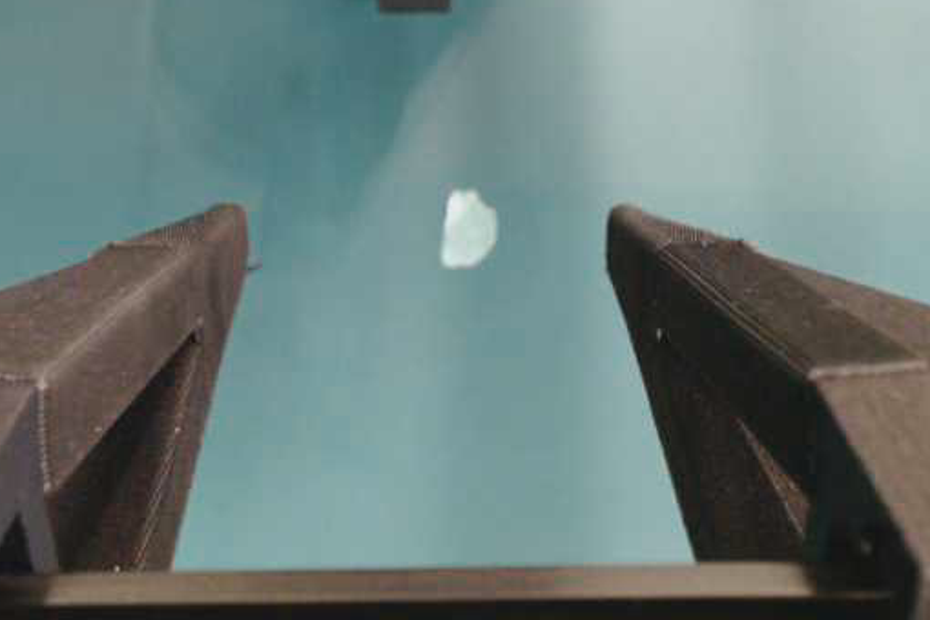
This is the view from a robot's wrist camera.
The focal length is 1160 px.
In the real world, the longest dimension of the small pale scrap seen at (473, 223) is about 2 centimeters.
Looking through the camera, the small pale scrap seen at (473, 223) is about 27 centimeters away.
